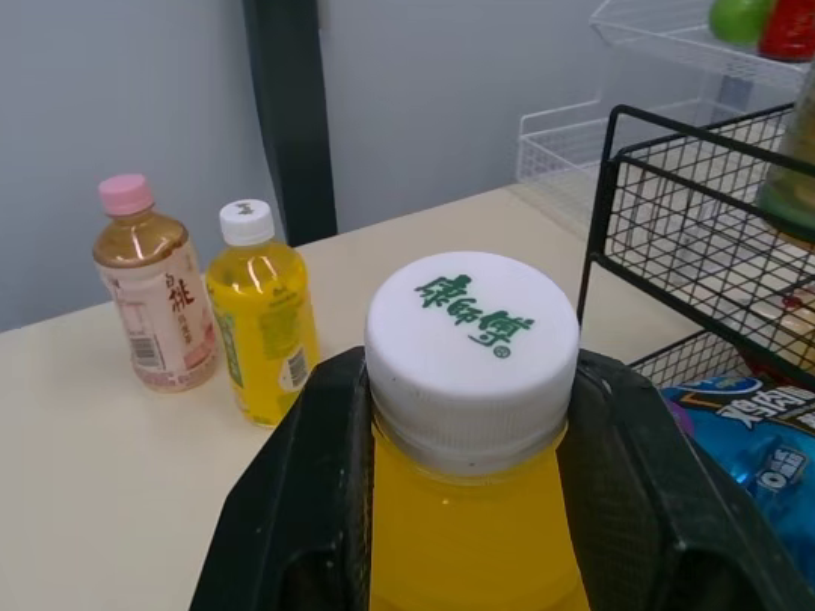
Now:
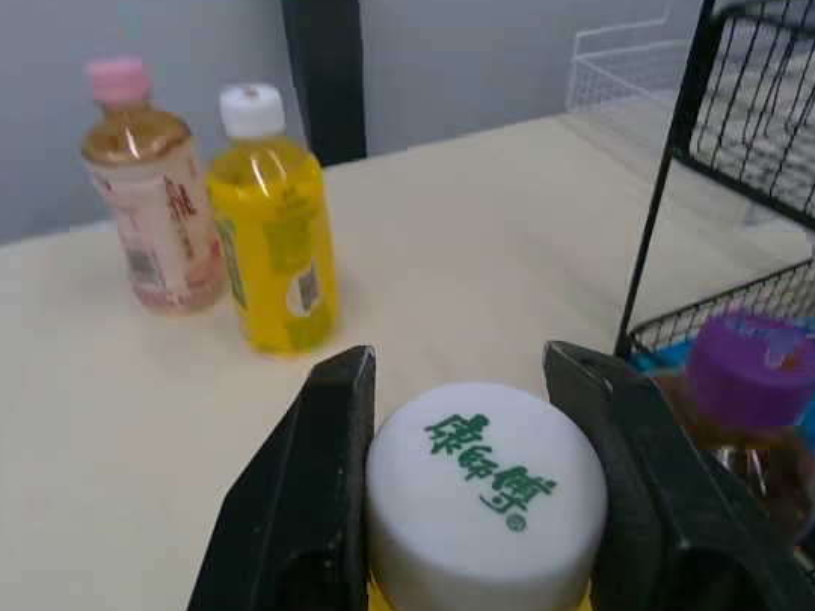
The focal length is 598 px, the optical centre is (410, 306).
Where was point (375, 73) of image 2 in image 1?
[342, 151]
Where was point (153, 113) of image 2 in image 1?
[155, 220]
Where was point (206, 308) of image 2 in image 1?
[202, 383]
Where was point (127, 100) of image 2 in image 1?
[134, 213]
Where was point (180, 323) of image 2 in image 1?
[179, 400]
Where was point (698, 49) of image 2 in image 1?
[603, 180]
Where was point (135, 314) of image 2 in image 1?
[137, 393]
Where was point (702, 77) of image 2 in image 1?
[608, 201]
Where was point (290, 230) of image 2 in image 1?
[282, 320]
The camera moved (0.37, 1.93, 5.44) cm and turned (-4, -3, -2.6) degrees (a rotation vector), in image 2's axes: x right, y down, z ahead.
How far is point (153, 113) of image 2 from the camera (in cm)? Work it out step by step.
Match in image 1: (155, 220)
Lens distortion: small
With the camera's turn undone = (155, 220) rotated by (4, 3, 2.6) degrees = (193, 168)
Shift in y = 168 - 113 = 55 px
Pixels from centre = 168 - 306 = -138 px
Depth = (focal length * move down - pixels from centre * move ahead) / shift = (598 * 1.93 - (-138) * 5.44) / 55 = (1154.14 - (-750.72)) / 55 = 1904.86 / 55 = 34.6 cm
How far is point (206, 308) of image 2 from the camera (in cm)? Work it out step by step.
Match in image 1: (202, 383)
Lens distortion: small
With the camera's turn undone = (202, 383) rotated by (4, 3, 2.6) degrees = (235, 331)
Shift in x = 235 - 206 = 29 px
Pixels from centre = 235 - 410 = -175 px
Depth = (focal length * move right - pixels from centre * move ahead) / shift = (598 * 0.37 - (-175) * 5.44) / 29 = (221.26 - (-952)) / 29 = 1173.26 / 29 = 40.5 cm
